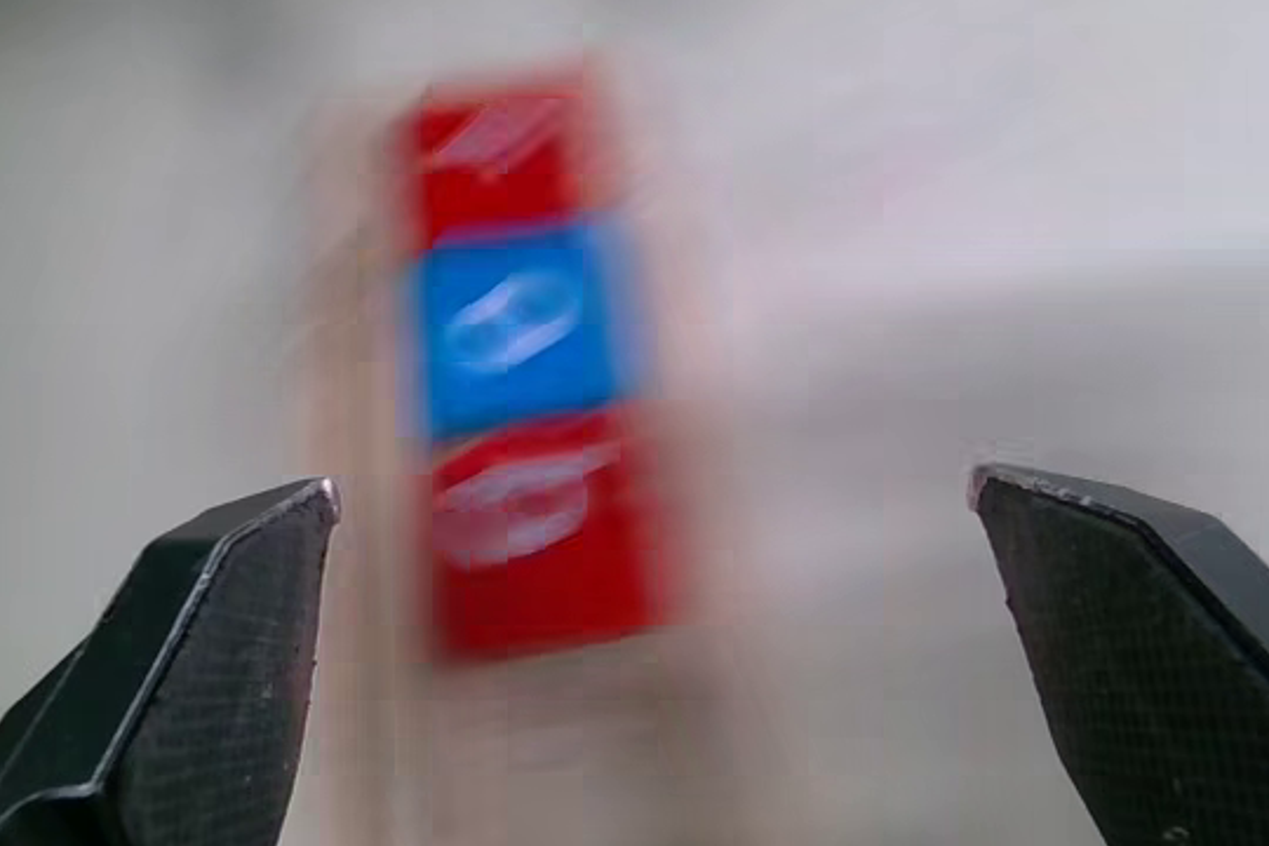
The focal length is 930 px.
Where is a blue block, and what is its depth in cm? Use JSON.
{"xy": [518, 313], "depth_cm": 14.5}
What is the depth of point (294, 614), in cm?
8.8
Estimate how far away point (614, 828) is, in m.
0.118
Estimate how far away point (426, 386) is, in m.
0.141
